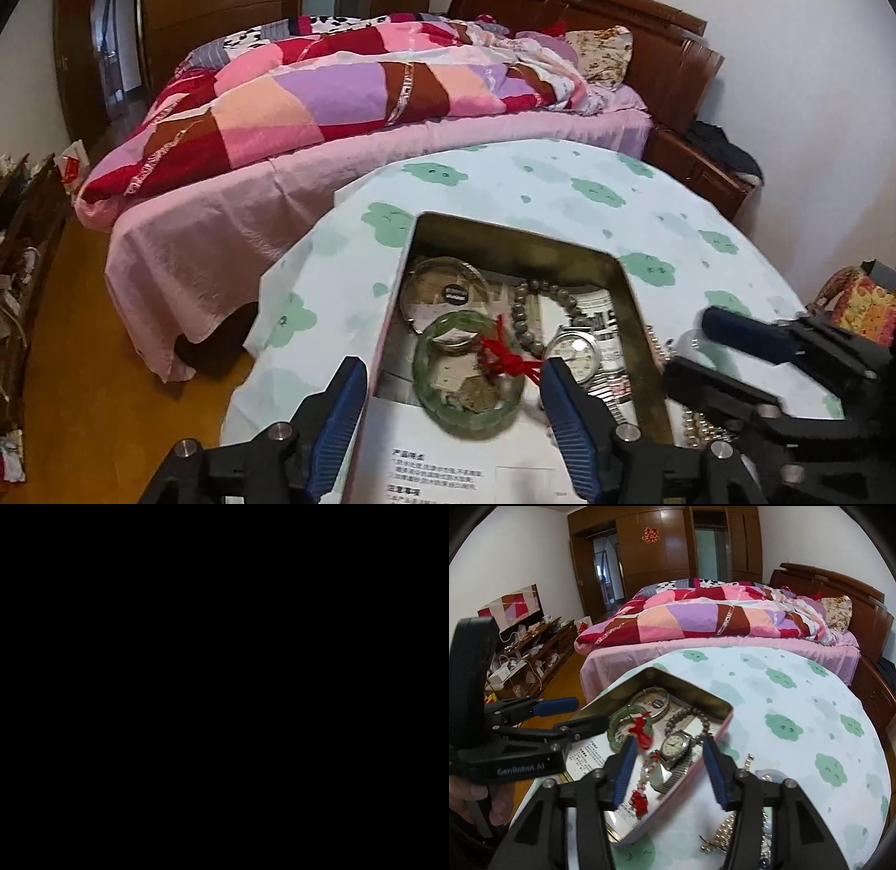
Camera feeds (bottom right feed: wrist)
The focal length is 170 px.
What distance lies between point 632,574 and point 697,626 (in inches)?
104.10

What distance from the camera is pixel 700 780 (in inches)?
6.91

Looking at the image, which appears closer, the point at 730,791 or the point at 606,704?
the point at 730,791

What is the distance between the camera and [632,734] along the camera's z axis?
0.199 metres

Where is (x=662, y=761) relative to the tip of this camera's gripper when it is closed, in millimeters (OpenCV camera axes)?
(-6, 39, 61)

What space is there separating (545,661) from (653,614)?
1478 mm

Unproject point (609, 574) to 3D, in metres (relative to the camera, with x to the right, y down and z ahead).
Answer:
(-1.519, -3.181, 3.434)

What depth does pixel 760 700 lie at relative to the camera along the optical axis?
0.827 ft

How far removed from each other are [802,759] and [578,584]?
12.057ft

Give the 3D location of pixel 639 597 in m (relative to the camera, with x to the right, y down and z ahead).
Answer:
(-0.256, -0.919, 1.382)

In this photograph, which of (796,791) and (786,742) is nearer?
(796,791)

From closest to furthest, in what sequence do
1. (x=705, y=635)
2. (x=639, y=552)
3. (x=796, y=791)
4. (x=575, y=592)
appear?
(x=796, y=791) < (x=705, y=635) < (x=639, y=552) < (x=575, y=592)

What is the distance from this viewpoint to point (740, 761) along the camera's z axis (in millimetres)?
185

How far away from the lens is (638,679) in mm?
259

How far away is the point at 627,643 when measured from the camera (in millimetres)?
786

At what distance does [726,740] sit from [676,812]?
111 millimetres

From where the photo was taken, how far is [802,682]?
26.3 centimetres

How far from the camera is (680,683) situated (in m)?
0.244

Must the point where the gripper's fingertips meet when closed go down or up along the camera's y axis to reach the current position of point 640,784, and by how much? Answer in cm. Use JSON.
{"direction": "down", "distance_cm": 6.0}

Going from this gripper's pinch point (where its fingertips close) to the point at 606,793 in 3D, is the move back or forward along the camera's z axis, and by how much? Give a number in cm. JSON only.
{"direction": "back", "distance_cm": 6.2}

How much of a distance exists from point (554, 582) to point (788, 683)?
302.3 centimetres

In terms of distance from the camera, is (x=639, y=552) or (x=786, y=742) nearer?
(x=786, y=742)

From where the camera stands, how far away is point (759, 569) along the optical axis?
222.7cm

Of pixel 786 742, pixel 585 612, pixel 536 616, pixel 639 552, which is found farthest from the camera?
pixel 585 612

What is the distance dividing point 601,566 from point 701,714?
4542 millimetres

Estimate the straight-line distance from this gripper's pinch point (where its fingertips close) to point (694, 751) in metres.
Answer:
0.083

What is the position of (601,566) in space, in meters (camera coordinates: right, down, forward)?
(-1.589, -3.169, 3.042)
